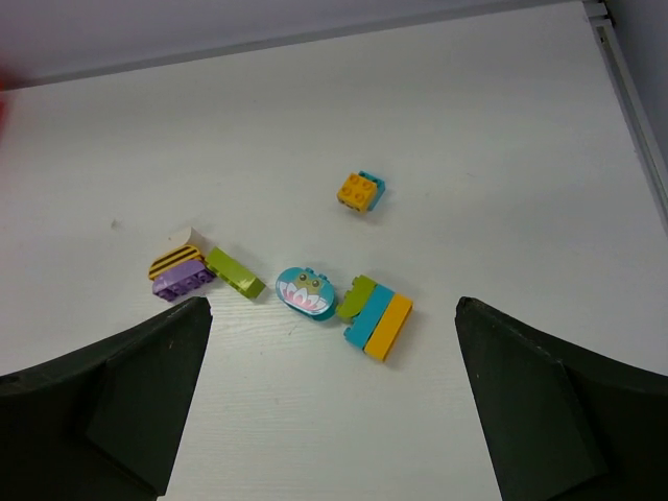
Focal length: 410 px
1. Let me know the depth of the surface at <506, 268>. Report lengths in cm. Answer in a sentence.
The camera's distance to the surface at <506, 268> comes out to 41.6 cm.
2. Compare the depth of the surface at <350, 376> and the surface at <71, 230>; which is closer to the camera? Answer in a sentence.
Out of the surface at <350, 376> and the surface at <71, 230>, closest to the camera is the surface at <350, 376>.
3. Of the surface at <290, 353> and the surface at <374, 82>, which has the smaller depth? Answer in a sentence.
In this photo, of the surface at <290, 353> and the surface at <374, 82>, the one closer to the camera is the surface at <290, 353>.
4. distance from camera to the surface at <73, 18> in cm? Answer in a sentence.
Looking through the camera, the surface at <73, 18> is about 55.6 cm away.
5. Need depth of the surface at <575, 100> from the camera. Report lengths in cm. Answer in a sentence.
Looking through the camera, the surface at <575, 100> is about 47.2 cm away.
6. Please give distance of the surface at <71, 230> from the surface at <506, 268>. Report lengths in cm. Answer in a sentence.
The Euclidean distance from the surface at <71, 230> to the surface at <506, 268> measures 52.4 cm.
